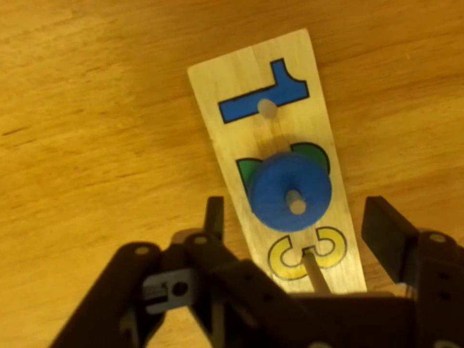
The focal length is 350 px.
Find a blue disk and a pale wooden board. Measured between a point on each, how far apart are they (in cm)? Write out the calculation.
Blue disk: pixel (289, 172), depth ≈ 15.9 cm
Pale wooden board: pixel (231, 75), depth ≈ 15.7 cm
Gap in the image plane ≈ 5.0 cm
Depth gap = 15.9 - 15.7 = 0.2 cm
Distance = sqrt(gap in the image plane^2 + depth gap^2) = sqrt(5.0^2 + 0.2^2) = 5.0 cm
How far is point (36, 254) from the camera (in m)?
0.18
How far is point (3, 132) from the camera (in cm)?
16.4
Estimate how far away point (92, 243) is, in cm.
18.5
